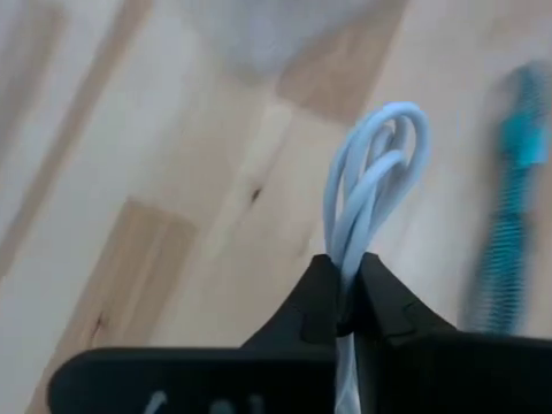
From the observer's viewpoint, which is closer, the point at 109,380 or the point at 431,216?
the point at 109,380

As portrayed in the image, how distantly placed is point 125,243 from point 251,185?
0.222 feet

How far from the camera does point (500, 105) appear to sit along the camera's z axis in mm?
201

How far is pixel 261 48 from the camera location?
0.657ft

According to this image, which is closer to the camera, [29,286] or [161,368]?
[161,368]

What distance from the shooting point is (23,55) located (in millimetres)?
198

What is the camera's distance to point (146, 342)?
17.9 centimetres

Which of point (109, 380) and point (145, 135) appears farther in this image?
point (145, 135)

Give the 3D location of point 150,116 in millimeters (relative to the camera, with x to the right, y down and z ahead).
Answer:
(-64, -46, 194)

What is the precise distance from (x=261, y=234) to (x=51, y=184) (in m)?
0.107

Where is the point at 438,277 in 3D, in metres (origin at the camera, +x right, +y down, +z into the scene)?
(0.085, 0.037, 0.188)

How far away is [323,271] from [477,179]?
148mm

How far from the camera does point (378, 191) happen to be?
97mm

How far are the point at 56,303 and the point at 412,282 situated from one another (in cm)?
17.5

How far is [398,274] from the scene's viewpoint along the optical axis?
18.8cm

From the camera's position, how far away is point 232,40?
20.0 cm

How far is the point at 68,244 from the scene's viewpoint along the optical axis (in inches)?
7.23

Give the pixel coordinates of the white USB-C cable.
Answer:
(376, 161)
